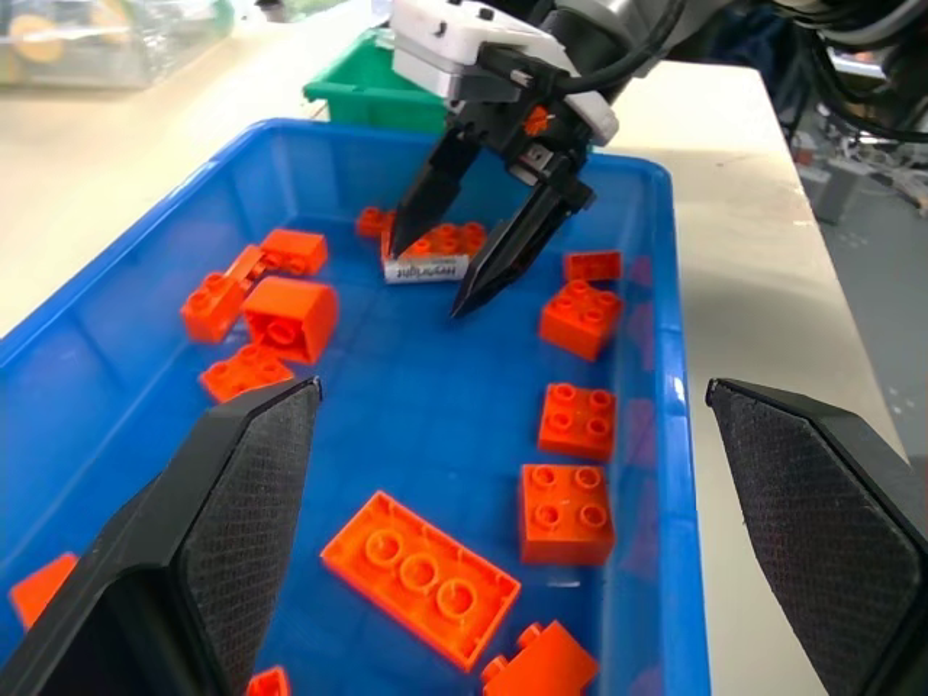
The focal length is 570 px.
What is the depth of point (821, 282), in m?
0.339
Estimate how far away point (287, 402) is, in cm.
8.5
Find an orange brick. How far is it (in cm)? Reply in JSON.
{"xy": [453, 598], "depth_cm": 17.5}
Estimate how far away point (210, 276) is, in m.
0.273
